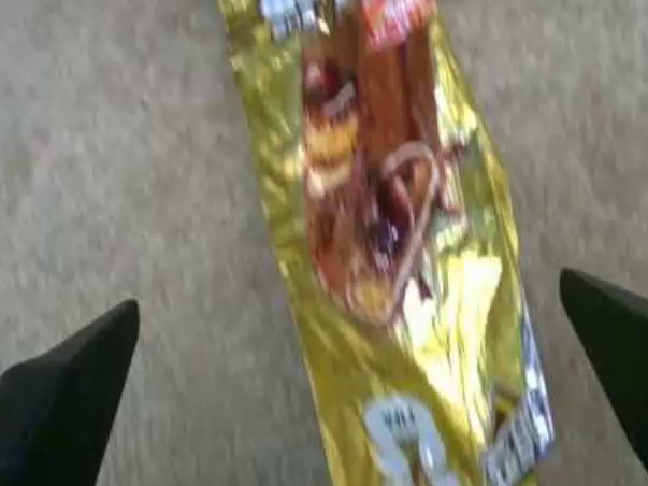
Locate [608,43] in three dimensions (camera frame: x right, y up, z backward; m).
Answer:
(0.108, 0.057, -0.205)

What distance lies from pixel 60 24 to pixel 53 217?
0.08m

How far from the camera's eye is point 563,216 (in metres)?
0.18

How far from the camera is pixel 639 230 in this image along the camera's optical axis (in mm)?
174

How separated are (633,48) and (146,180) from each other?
0.611 feet

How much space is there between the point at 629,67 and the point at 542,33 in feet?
0.11

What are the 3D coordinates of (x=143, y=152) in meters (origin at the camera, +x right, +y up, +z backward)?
(-0.068, 0.025, -0.197)

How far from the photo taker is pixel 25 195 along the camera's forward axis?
0.635 feet

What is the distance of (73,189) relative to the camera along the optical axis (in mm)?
193

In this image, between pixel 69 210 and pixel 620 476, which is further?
pixel 69 210

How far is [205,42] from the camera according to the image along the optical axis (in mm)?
217

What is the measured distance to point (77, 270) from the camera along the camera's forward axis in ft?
0.59

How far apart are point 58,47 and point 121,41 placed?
0.093ft

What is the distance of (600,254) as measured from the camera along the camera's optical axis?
17.1 cm

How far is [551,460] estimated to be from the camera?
14.8 cm

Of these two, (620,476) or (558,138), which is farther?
(558,138)
